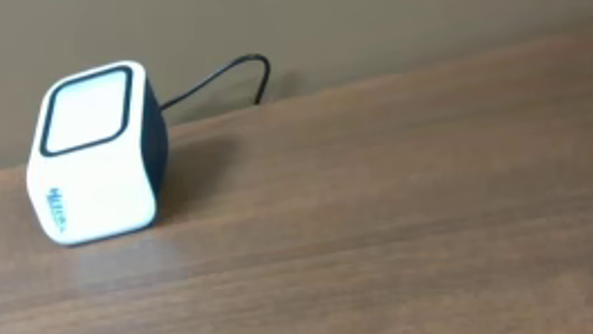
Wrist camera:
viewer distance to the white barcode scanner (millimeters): 510
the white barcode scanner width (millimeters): 104
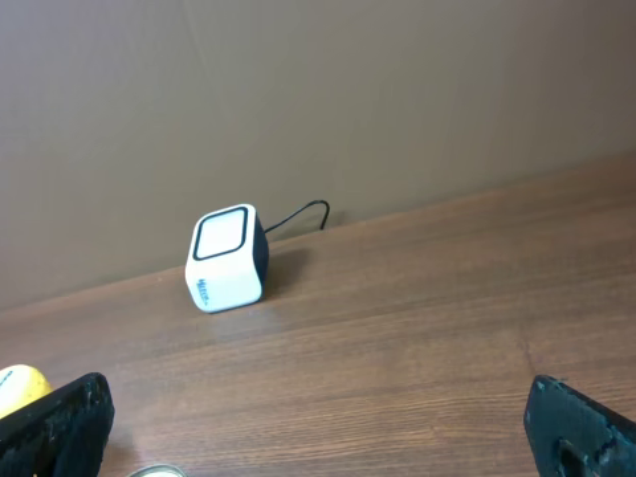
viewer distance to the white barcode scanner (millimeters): 510
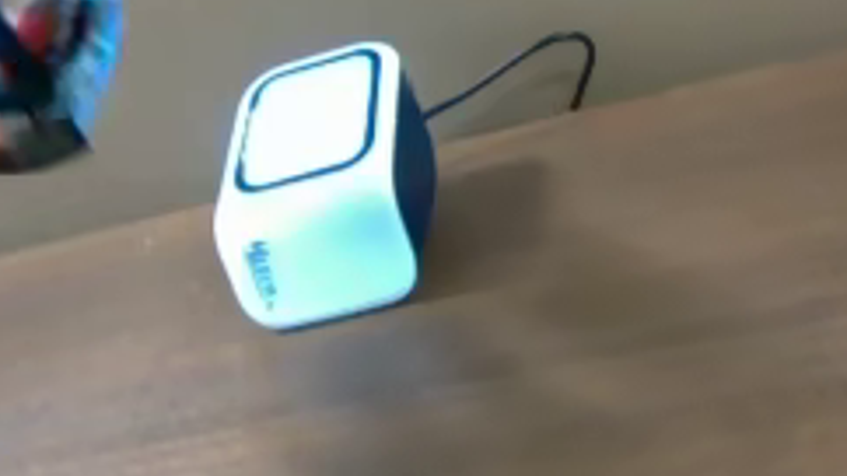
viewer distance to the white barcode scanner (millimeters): 518
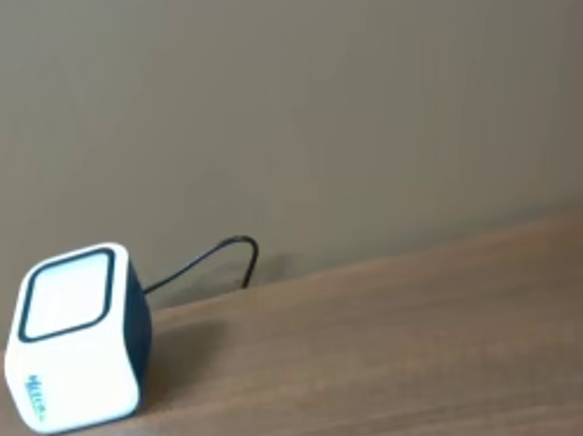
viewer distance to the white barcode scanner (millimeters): 512
